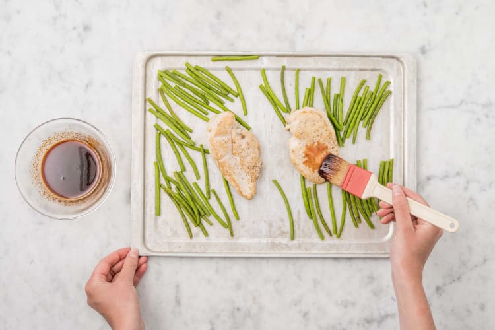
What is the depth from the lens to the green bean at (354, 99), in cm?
92.5
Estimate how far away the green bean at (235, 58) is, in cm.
92.3
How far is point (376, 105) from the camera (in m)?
0.93
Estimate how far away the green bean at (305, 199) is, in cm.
91.5
